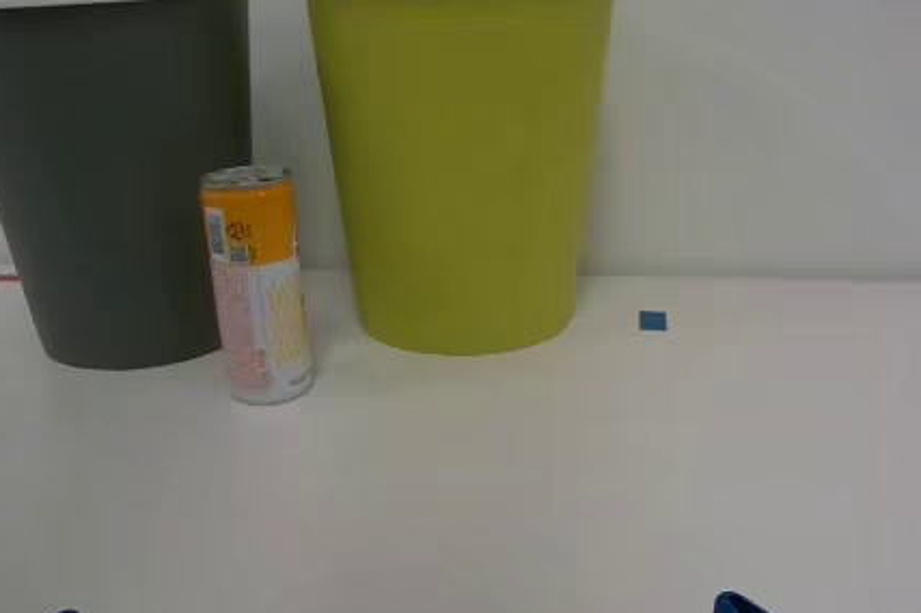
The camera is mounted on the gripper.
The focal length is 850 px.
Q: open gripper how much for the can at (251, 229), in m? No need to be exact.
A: 0.05 m.
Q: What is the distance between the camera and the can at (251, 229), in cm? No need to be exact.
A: 46 cm.
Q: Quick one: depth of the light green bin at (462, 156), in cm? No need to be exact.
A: 50 cm.
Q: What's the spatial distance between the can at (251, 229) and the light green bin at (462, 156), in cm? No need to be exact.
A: 13 cm.
